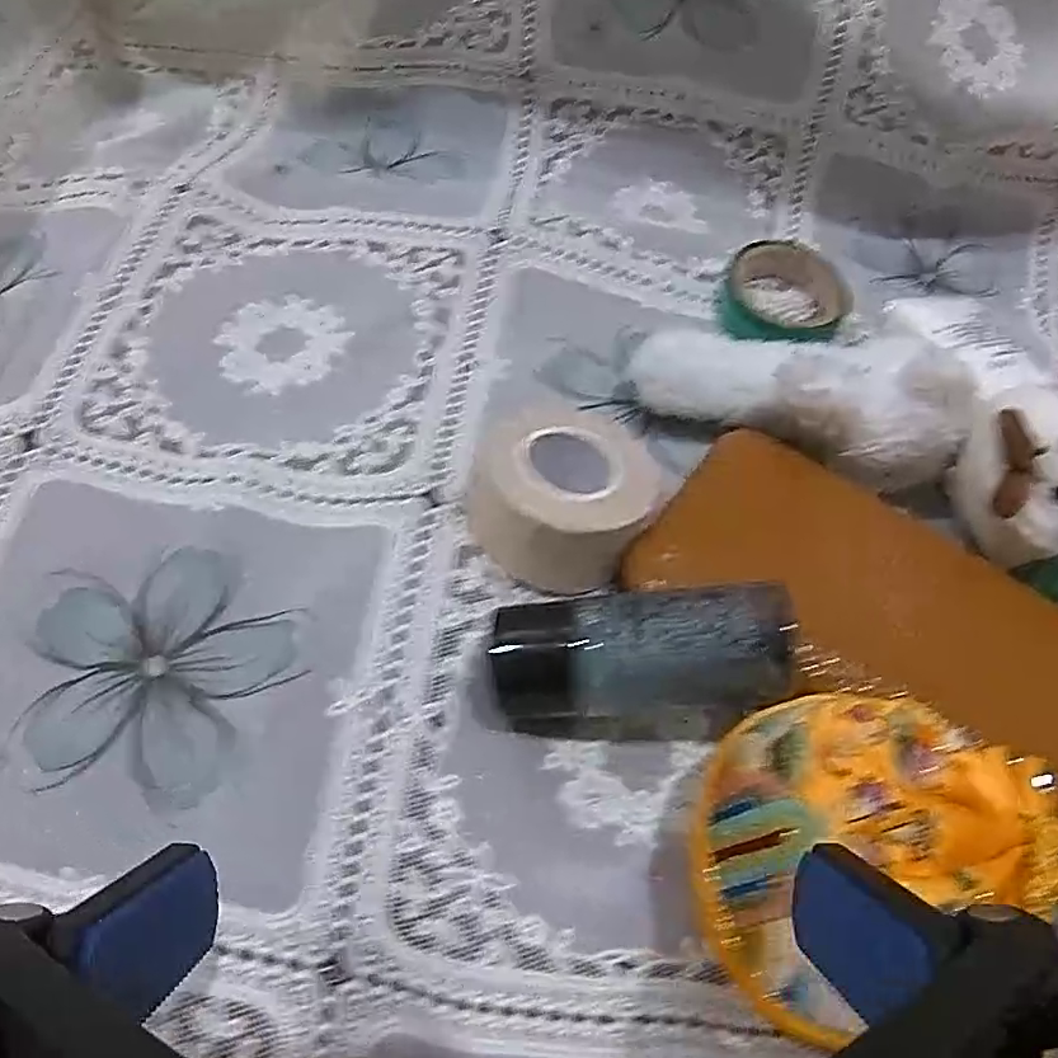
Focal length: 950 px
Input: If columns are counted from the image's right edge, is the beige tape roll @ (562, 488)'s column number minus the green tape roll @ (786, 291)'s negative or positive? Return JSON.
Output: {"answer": "positive"}
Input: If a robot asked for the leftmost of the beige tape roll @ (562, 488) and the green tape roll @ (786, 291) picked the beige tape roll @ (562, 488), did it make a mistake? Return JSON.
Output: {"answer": "no"}
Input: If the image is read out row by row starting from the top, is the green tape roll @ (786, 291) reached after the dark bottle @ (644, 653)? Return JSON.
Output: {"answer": "no"}
